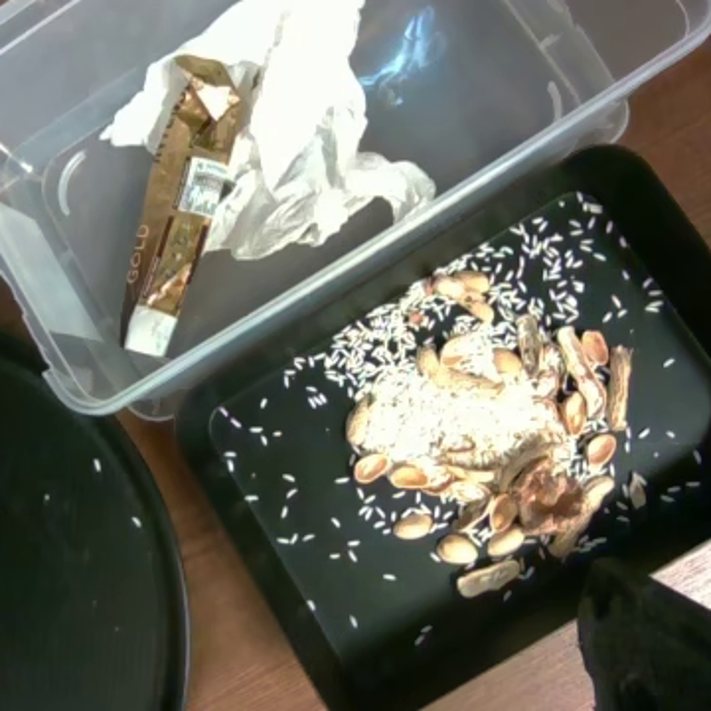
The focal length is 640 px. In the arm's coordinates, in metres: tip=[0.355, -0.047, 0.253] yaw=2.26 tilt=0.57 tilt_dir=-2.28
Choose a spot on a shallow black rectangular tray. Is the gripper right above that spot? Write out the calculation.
Shallow black rectangular tray: at (394, 640)
Where the gripper would land: (328, 479)
Offset right in the image ~ 0.034 m
Offset up in the image ~ -0.084 m
Image right, in the arm's axes = (cos(yaw), sin(yaw)) = (cos(2.26), sin(2.26)) = (-0.636, 0.772)
Image up, in the arm's axes = (-sin(yaw), cos(yaw)) = (-0.772, -0.636)
Move = offset right * image right + offset up * image up = 0.034 * (-0.636, 0.772) + (-0.084) * (-0.772, -0.636) = (0.043, 0.080) m
New position = tip + move = (0.355, -0.047) + (0.043, 0.080) = (0.398, 0.033) m
Distance to move = sqrt(0.043**2 + 0.080**2) = 0.091 m
Lined up (within 0.02 m)? 0.091 >= 0.02, so no
